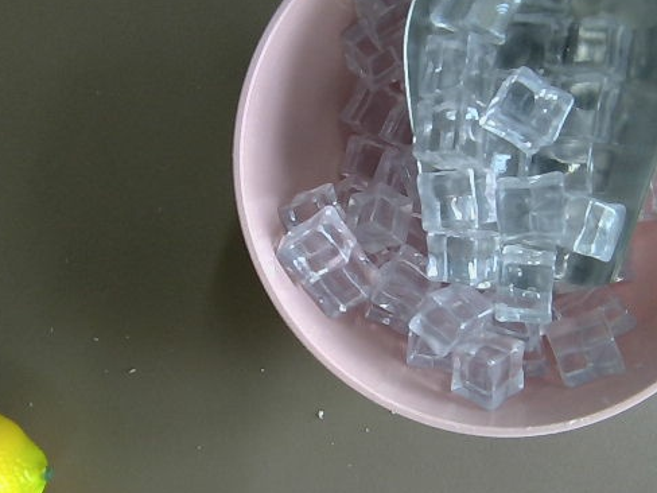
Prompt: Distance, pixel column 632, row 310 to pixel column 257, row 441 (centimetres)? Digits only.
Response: 19.3

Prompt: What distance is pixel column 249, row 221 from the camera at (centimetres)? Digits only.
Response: 22.8

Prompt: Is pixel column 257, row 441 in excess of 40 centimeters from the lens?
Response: no

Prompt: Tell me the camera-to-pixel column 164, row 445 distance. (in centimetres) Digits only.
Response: 32.4

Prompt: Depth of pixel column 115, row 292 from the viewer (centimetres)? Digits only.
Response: 32.5

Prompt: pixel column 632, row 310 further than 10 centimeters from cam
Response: yes

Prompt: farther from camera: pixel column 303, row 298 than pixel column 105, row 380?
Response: no

